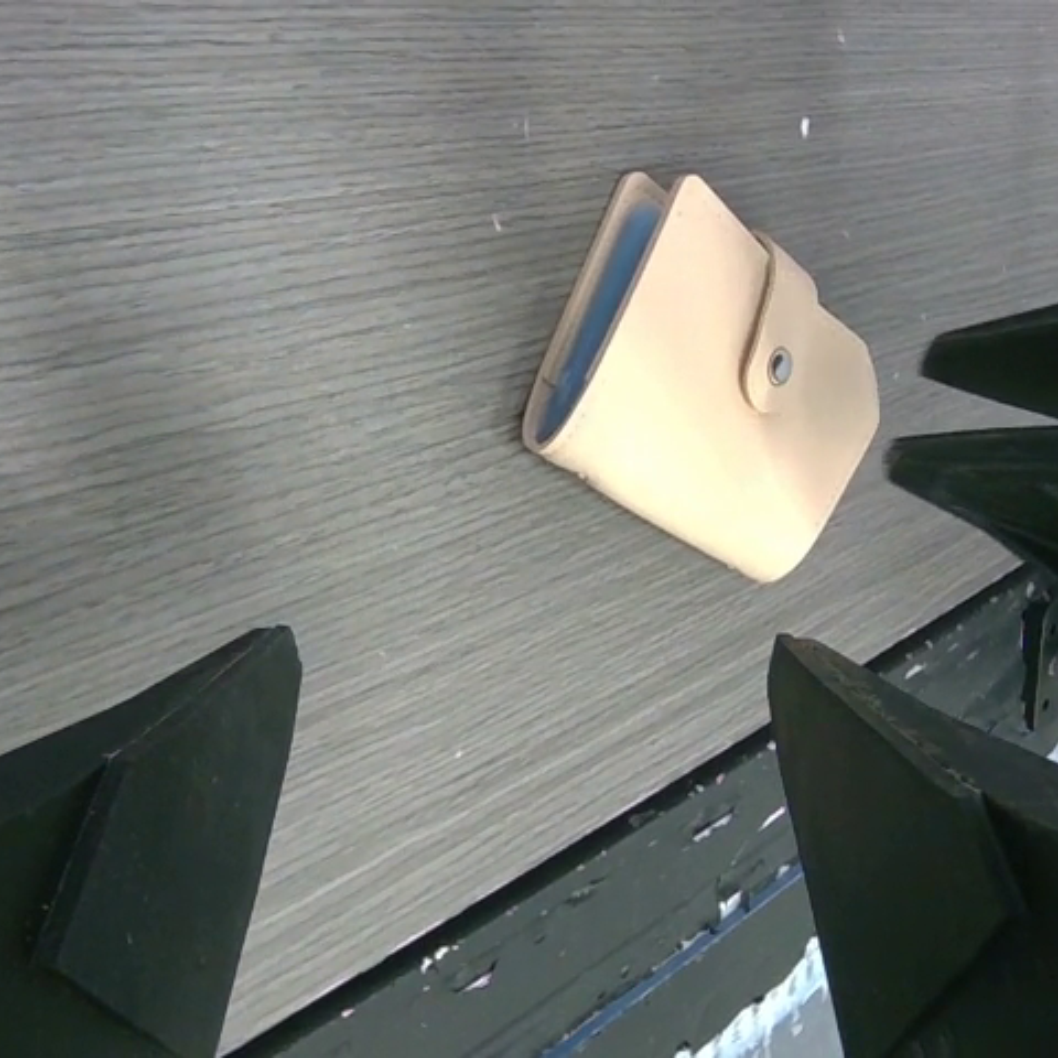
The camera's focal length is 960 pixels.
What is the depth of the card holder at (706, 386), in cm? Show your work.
Physical span ≈ 7.9 cm
Edges: (633, 513), (780, 249)
Span in pixels = √((780 - 633)² + (513 - 249)²) = 302 px
Depth = focal length · physical span / span in pixels = 960 · 7.9 / 302 = 25.1 cm
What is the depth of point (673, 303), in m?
0.231
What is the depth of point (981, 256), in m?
0.351
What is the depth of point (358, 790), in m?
0.227
